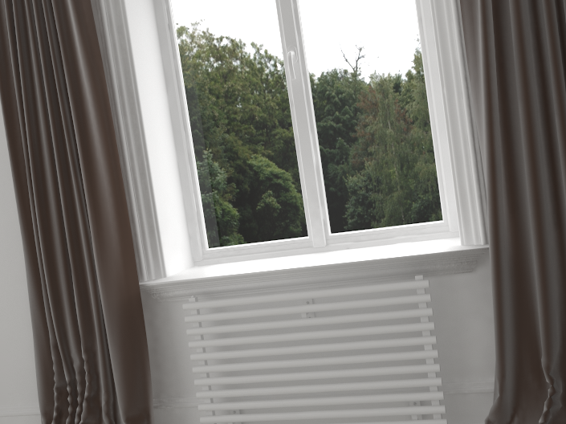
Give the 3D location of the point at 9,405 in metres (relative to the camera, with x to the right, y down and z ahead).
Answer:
(-1.15, 0.81, 2.95)

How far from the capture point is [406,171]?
2.82 m

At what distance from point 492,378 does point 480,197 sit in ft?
2.04

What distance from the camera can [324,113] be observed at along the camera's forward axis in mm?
2878

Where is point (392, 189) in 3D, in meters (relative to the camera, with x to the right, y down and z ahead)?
(0.43, -0.09, 2.83)

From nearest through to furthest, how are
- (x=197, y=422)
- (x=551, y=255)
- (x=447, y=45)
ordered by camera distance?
(x=551, y=255) → (x=447, y=45) → (x=197, y=422)

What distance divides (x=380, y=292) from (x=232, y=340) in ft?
1.83

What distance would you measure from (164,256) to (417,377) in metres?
1.05

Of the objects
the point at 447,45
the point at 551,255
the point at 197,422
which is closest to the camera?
the point at 551,255

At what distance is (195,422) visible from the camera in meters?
2.73

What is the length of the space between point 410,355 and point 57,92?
1.60 metres

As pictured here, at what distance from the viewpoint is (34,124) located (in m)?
2.67

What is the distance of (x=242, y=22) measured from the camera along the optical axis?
2932 millimetres

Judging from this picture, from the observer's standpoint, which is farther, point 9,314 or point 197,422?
point 9,314

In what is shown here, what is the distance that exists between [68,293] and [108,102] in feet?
2.42

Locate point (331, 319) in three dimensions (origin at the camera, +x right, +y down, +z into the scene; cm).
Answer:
(17, 37, 245)

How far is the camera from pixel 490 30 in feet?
7.30

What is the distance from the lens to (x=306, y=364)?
2489mm

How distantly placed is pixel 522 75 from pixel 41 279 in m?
1.86

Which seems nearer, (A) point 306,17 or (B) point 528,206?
(B) point 528,206

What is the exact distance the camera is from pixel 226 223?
9.91ft

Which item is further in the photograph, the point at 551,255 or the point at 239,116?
the point at 239,116

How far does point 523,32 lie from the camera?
2.18 metres
